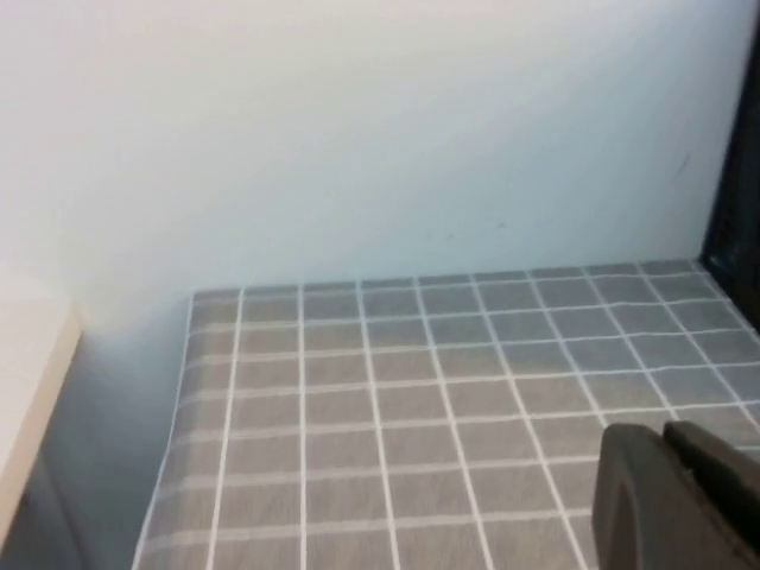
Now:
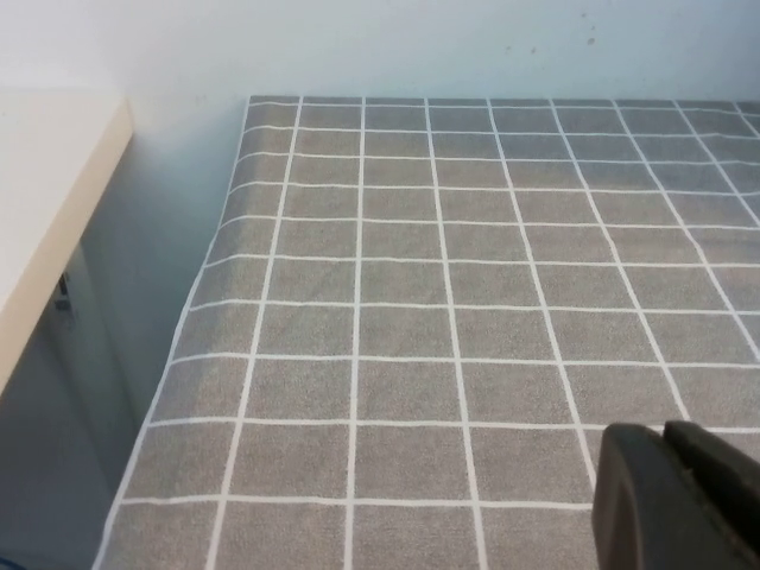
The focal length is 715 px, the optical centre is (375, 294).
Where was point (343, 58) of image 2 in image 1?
[279, 253]
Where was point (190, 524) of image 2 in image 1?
out of view
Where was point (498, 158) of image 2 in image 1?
[426, 343]
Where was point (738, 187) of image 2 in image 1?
[642, 359]
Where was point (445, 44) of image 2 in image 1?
[372, 235]
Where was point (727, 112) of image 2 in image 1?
[631, 275]
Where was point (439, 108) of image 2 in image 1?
[371, 291]
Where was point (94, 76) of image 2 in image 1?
[43, 285]
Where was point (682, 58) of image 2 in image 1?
[584, 231]
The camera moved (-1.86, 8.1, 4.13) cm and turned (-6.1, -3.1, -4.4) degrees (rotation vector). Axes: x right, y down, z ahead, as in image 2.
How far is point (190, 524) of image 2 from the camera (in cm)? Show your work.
In image 1: out of view, so can't triangulate
Depth by eye ≈ 27.8 cm
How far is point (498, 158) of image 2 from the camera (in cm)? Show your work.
In image 1: (426, 343)
Lens distortion: small
Without the rotation = (426, 343) rotated by (6.1, 3.1, 4.4) degrees = (464, 272)
Shift in y = 272 - 158 = 114 px
Pixels from centre = 272 - 294 = -22 px
Depth = (focal length * move down - pixels from centre * move ahead) / shift = (715 * 8.1 - (-22) * 4.13) / 114 = (5791.5 - (-90.86)) / 114 = 5882.36 / 114 = 51.6 cm
